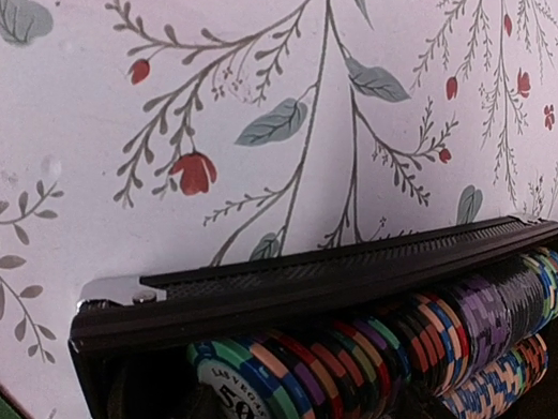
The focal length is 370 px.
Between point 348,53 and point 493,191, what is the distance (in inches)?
4.03

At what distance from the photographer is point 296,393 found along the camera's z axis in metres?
0.071

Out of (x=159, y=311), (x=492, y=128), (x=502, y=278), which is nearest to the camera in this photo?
(x=159, y=311)

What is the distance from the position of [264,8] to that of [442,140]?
85 mm

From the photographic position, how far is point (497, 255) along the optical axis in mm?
109

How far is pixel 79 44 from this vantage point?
0.075 meters

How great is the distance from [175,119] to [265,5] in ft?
0.135

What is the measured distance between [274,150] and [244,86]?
2.0cm

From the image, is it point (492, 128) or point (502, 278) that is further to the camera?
point (492, 128)

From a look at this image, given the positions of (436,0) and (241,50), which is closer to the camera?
(241,50)

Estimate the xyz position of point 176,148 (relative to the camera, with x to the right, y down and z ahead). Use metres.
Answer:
(-0.027, -0.016, 0.091)

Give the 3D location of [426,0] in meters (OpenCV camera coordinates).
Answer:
(0.055, -0.080, 0.116)

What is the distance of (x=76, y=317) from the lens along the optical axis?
0.215 ft

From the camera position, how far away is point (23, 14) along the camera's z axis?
0.066 metres

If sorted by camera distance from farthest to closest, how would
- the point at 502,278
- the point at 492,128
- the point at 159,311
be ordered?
1. the point at 492,128
2. the point at 502,278
3. the point at 159,311

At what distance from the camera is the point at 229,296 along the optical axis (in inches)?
3.09

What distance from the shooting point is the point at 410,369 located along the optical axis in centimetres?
8.5

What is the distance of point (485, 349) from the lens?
0.328 ft

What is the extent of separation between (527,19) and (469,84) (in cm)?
7.4

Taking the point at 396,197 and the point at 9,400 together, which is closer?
the point at 9,400

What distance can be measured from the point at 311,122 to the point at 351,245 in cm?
4.3

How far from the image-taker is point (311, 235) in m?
0.114

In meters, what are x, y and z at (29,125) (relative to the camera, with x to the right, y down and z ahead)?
(-0.061, -0.020, 0.074)
